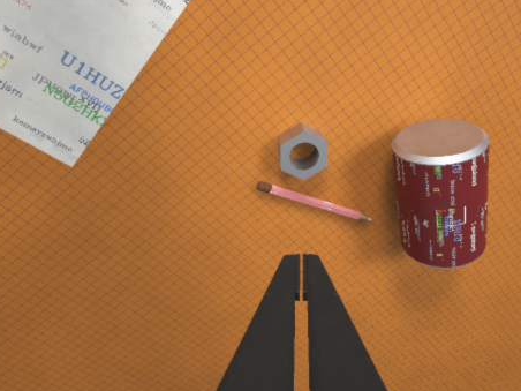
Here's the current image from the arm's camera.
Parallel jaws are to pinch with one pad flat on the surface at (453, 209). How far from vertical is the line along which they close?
10°
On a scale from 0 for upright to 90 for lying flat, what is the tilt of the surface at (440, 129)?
0°
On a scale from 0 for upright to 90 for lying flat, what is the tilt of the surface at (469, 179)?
79°
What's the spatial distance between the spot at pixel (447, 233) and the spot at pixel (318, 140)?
12.7 cm
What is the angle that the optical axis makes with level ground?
59°
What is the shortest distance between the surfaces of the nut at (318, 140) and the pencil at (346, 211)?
2.1 cm
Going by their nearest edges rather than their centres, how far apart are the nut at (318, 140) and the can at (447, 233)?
5.2 cm
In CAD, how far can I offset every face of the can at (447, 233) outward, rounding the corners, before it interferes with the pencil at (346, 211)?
2.7 cm
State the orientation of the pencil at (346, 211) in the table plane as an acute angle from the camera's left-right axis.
22°
